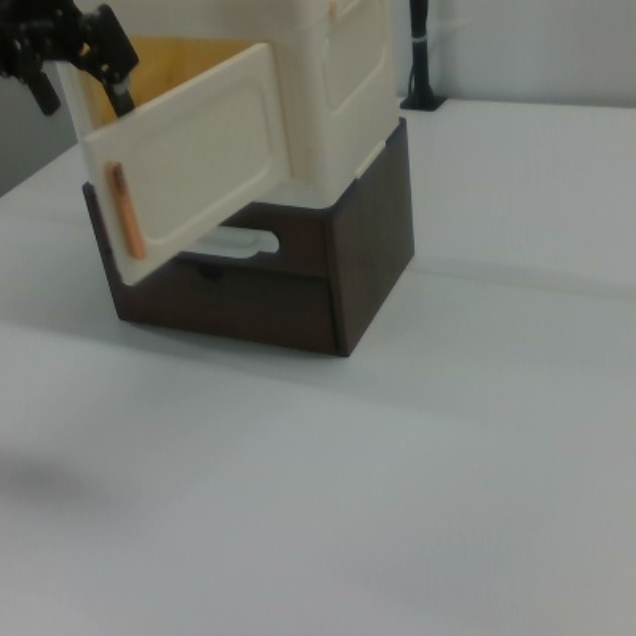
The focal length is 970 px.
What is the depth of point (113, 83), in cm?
87.8
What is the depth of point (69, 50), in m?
0.858
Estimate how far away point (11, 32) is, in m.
0.880
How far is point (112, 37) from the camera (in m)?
0.845
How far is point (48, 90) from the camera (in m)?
0.942
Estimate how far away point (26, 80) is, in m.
0.919
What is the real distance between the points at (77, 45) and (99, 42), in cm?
3.4
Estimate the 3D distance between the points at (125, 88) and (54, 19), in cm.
8.6
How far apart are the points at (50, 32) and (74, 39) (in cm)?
2.3
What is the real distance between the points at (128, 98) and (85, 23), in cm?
8.7
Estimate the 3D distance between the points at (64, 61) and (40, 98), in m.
0.069
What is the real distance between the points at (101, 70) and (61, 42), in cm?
4.2
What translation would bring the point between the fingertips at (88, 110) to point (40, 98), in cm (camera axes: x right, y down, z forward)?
-4.7, -1.3, 0.2
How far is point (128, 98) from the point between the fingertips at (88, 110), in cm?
5.6
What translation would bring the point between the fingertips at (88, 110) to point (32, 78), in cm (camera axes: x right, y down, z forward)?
-5.2, -2.9, -0.8
